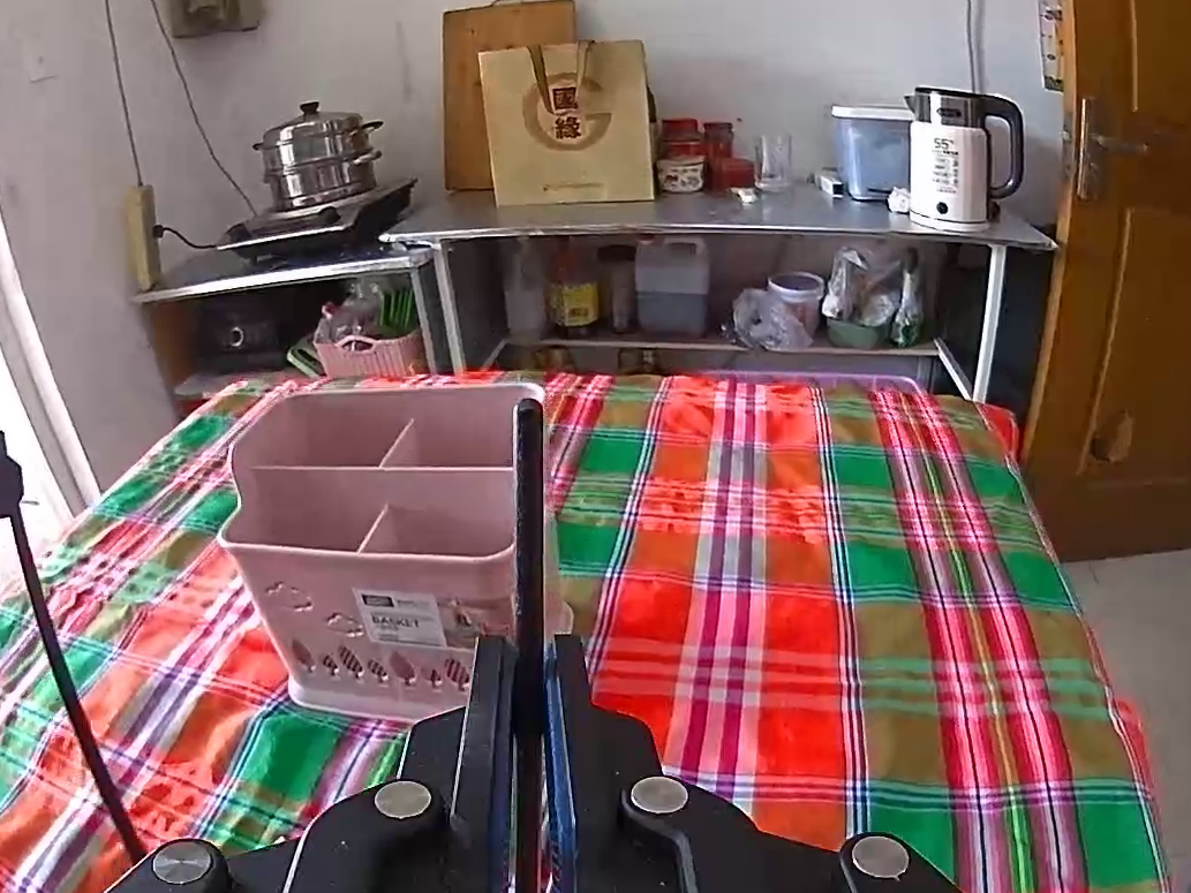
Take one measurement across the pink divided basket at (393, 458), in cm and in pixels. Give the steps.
Real size ≈ 16.9 cm
Edge pixels: (348, 712), (390, 389)
Size in the image = √((390 - 348)² + (712 - 389)²) = 326 px
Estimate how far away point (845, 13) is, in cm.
113.7
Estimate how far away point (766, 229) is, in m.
1.035
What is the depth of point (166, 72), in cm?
132.3
